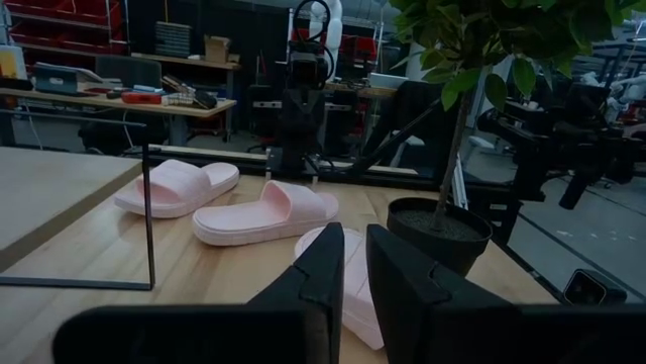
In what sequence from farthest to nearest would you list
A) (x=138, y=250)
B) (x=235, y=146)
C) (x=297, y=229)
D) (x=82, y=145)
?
(x=235, y=146) > (x=82, y=145) > (x=297, y=229) > (x=138, y=250)

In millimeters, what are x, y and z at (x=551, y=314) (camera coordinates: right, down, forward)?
(24, 14, 35)

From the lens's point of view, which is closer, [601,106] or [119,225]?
[119,225]

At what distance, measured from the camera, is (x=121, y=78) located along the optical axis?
2.542 meters

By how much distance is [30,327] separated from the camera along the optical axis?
0.311 meters

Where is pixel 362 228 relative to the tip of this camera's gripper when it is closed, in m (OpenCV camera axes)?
(0.058, 0.059, 0.484)

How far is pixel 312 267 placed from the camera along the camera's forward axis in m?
0.073

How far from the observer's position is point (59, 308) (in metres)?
0.336

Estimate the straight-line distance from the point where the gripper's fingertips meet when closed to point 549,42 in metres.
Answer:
0.269

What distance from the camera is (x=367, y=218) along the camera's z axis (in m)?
0.633

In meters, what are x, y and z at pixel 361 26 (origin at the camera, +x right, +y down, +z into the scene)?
(0.476, -2.045, 4.219)

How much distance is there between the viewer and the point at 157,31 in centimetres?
420.7

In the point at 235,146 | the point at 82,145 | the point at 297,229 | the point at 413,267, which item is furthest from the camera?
the point at 235,146

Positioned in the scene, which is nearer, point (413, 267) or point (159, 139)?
point (413, 267)

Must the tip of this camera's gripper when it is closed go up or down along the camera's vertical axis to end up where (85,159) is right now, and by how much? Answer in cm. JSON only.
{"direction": "up", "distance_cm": 4.3}

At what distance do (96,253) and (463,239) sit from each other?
472 mm

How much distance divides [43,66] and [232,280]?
218.2cm

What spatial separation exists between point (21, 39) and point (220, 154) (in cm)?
484.8

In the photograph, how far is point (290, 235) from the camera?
1.739 feet

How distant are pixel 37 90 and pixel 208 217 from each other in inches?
82.40

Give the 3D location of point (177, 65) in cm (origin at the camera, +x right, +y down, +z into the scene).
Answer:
(-194.8, -157.2, 427.5)

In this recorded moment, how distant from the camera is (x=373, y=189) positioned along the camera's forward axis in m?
0.784

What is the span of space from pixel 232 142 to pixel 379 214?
12.516 feet

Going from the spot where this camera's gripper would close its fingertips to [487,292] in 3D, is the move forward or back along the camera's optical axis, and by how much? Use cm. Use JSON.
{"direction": "back", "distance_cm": 4.8}

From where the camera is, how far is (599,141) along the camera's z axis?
2.424 feet

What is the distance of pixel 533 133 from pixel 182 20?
4.624 m

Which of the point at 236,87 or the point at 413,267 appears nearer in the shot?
the point at 413,267
